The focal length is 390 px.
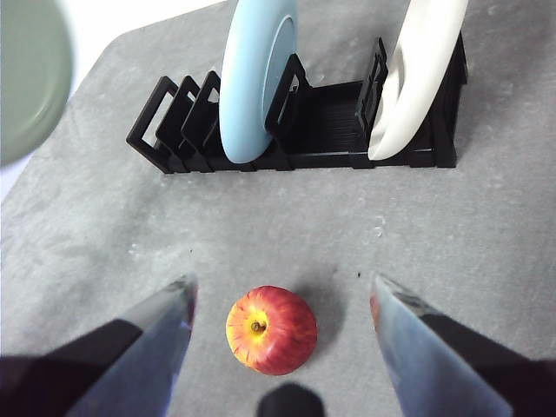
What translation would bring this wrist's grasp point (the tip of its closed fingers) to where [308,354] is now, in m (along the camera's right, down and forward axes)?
(0.020, 0.094, 0.188)

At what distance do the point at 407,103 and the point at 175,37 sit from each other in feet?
2.205

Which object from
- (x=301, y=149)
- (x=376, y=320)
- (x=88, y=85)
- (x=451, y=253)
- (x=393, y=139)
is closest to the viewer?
(x=376, y=320)

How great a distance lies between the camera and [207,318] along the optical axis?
1.362 ft

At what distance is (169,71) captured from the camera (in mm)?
740

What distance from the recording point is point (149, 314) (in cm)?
9.7

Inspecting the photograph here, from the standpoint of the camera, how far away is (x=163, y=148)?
55.6 centimetres

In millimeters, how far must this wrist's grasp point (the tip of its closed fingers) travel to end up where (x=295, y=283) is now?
259

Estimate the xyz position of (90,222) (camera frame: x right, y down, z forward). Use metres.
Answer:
(-0.299, 0.024, 0.607)

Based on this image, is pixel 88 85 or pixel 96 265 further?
pixel 88 85

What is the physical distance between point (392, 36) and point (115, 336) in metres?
0.516

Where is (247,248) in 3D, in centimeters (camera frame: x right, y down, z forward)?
(-4.2, 4.7, 43.8)

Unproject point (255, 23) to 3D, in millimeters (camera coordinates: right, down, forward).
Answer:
(-24, -154, 328)

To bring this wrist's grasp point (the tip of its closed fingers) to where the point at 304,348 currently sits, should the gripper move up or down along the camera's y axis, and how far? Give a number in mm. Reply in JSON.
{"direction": "down", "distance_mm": 87}

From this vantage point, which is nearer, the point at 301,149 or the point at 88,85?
the point at 301,149

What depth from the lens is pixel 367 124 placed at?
0.384 meters

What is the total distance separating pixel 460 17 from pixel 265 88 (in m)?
0.181

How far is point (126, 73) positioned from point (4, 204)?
1.174ft

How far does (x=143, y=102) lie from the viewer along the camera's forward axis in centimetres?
72.7

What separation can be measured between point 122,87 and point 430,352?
33.36 inches

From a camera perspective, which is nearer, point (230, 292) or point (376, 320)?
point (376, 320)

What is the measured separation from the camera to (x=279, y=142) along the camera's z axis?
44.1 cm

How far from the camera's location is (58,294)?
0.554m

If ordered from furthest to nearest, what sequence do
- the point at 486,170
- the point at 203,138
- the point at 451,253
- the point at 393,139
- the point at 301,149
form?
the point at 203,138, the point at 301,149, the point at 486,170, the point at 451,253, the point at 393,139

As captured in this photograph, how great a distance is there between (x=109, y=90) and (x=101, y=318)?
1.724 ft

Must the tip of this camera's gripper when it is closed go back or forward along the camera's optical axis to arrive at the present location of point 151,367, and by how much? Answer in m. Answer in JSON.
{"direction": "back", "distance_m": 0.039}

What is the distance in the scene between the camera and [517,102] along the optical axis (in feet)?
1.224
